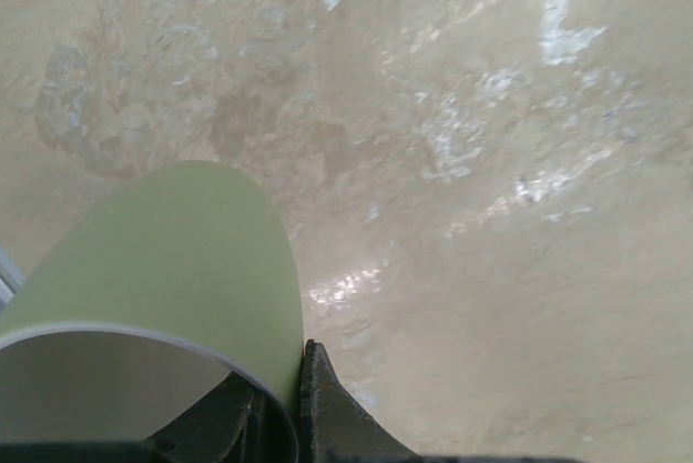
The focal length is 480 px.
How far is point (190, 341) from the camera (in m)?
0.094
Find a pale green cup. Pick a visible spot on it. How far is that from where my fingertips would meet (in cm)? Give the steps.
Where the fingertips would meet: pixel (289, 349), depth ≈ 14.8 cm
Pale green cup: pixel (156, 304), depth ≈ 9.7 cm
Ahead = object depth - fingertip depth = 9.7 - 14.8 = -5.1 cm
Right of the fingertips ≈ -2.4 cm
Down from the fingertips ≈ -1.7 cm
Total distance = sqrt(ahead^2 + right^2 + down^2) = sqrt((-5.1)^2 + (-2.4)^2 + (-1.7)^2) = 5.9 cm
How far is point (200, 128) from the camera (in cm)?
26.6
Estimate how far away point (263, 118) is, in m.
0.263
